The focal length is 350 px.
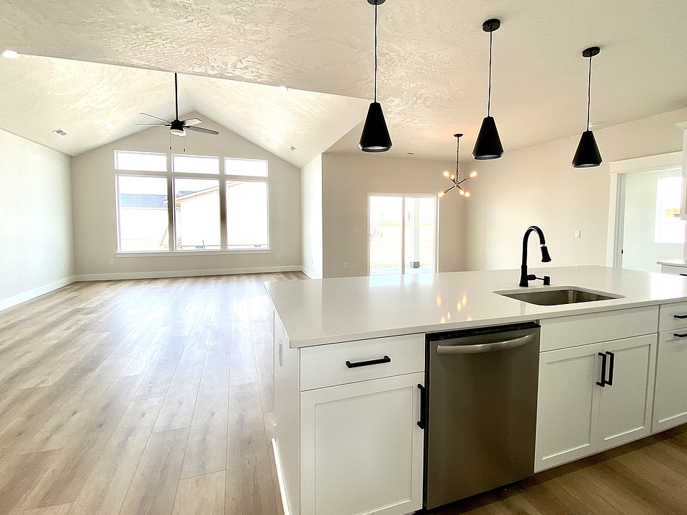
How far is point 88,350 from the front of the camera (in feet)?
12.2

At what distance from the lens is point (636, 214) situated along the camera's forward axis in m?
5.26

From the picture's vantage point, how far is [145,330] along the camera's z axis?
14.3 feet

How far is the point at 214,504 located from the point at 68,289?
7.08m

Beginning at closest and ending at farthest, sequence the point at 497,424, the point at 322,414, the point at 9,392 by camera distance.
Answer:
1. the point at 322,414
2. the point at 497,424
3. the point at 9,392

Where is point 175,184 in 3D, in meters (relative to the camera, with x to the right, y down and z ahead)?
(-3.88, -1.73, 8.30)

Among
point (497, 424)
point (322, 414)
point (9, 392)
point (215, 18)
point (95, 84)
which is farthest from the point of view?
point (95, 84)

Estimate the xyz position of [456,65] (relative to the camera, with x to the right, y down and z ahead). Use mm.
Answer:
(936, -1584, 2773)

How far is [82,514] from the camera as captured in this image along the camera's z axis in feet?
5.45

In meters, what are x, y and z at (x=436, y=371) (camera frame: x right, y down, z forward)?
(0.39, 0.47, 1.44)

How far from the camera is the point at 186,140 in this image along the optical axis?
8237mm

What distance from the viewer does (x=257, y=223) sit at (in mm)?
8882

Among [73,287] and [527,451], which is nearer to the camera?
[527,451]

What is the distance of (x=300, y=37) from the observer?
2365 mm

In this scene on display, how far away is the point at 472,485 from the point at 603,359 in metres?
0.91

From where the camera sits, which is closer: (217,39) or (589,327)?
(589,327)

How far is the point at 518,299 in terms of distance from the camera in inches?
77.6

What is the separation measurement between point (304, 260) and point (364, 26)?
6938 millimetres

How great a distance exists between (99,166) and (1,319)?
415cm

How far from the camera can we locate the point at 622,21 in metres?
2.04

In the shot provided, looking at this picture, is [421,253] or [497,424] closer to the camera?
[497,424]

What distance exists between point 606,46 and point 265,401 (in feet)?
11.7

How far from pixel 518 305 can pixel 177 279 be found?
7.73 meters
